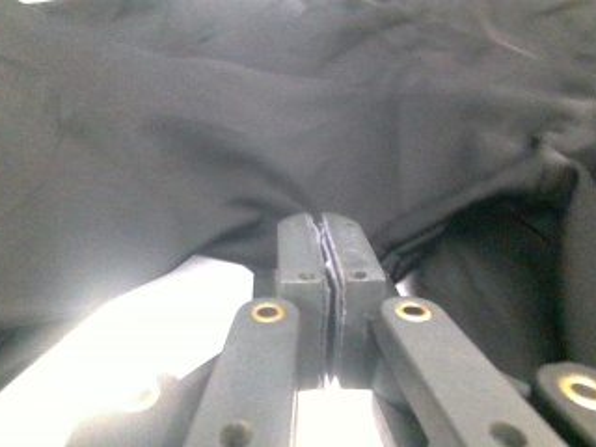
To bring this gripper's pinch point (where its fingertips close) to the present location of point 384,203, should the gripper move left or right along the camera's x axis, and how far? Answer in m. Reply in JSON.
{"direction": "right", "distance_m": 0.024}

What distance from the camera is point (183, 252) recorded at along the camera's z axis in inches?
4.92

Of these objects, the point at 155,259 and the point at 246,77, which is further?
the point at 246,77

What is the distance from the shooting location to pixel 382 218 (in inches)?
5.00

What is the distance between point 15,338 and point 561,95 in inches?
8.03

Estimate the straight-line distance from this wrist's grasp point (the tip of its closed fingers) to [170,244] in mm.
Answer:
45

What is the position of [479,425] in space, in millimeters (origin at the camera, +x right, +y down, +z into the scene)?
(21, 23, 47)

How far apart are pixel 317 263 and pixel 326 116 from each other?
9.9 centimetres

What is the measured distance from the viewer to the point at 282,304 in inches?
2.78

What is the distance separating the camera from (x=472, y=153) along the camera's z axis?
0.470 feet

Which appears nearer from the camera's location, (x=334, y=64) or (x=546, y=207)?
(x=546, y=207)

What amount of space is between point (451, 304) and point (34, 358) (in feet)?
0.356

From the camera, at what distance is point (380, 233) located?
4.80 inches

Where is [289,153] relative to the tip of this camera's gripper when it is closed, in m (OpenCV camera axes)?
(-0.007, -0.032, 0.036)

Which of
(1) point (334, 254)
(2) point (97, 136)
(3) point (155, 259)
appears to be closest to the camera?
(1) point (334, 254)

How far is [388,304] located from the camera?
0.232 ft

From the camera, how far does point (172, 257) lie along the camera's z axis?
4.87 inches

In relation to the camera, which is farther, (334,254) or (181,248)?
(181,248)

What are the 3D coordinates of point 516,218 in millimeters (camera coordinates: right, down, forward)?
(66, -1, 126)

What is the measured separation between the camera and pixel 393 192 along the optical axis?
13.5 cm

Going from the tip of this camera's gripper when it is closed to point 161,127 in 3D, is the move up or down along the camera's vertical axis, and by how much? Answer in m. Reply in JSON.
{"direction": "up", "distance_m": 0.045}

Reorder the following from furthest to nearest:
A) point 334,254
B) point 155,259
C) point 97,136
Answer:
point 97,136, point 155,259, point 334,254

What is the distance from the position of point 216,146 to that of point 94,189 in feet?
0.153

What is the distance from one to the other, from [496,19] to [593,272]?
0.144 m

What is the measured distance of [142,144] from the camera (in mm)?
155

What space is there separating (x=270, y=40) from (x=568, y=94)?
4.98 inches

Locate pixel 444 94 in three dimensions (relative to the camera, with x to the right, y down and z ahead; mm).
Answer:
(59, -53, 166)
